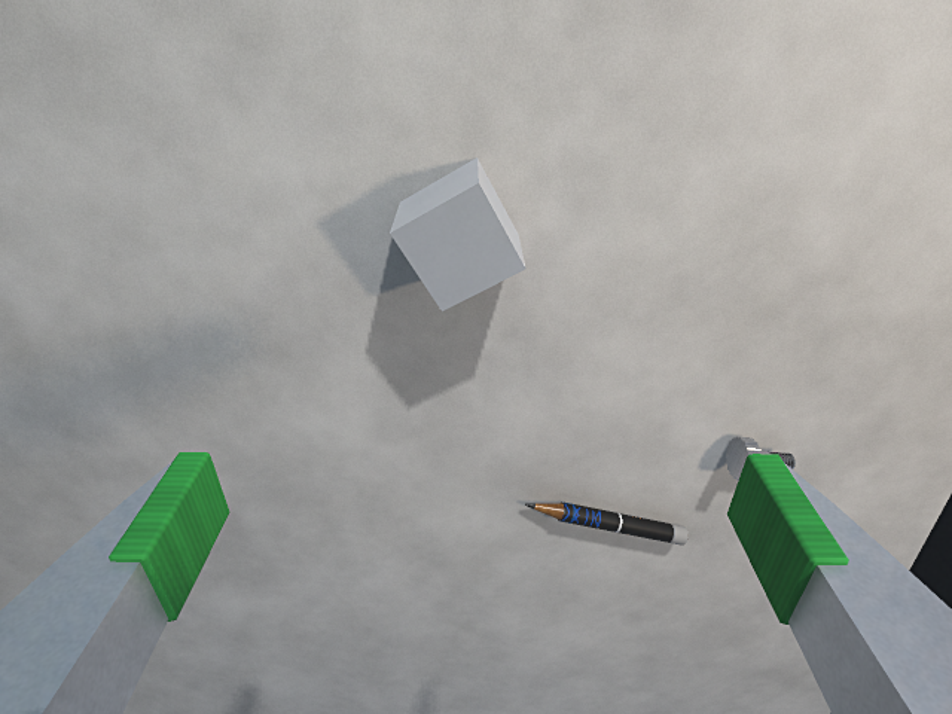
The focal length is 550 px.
What lateral correction lines the TCP up with the bolt?
Answer: Roughly 15 cm right for the bolt.
right of the claw: the marker? Write 1 for yes and 0 for no.
Answer: 1
Check the distance from my fingertips to the spot at pixel (833,290).
Answer: Around 24 cm, I'd say.
Relative to where the hand is now, is the spot at pixel (155,289) left or right?
Answer: I'd say left.
